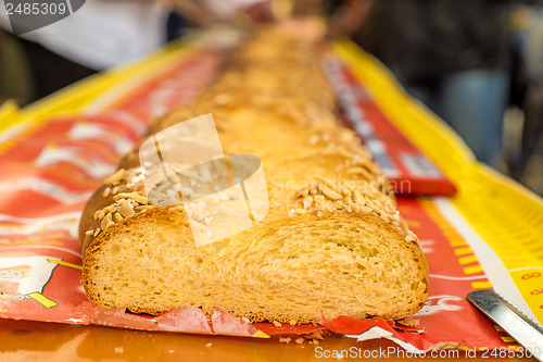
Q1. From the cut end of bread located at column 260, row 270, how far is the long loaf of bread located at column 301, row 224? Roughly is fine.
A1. Roughly 3 centimetres in a straight line.

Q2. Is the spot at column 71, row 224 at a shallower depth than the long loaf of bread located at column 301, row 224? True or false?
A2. false

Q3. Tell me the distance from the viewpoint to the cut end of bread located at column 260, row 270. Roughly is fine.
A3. The cut end of bread located at column 260, row 270 sits about 35 centimetres away.

